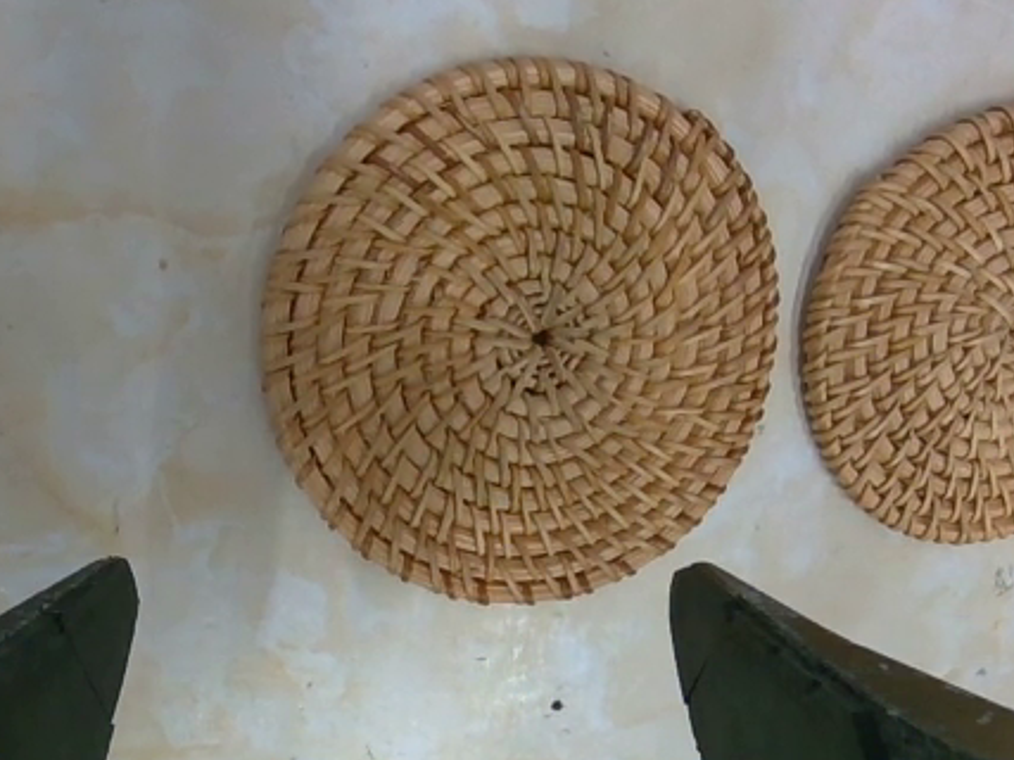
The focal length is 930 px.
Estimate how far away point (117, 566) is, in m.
0.144
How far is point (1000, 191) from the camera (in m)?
0.195
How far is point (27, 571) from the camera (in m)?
0.177
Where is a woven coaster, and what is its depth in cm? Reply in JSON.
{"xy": [518, 300], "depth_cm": 18.0}
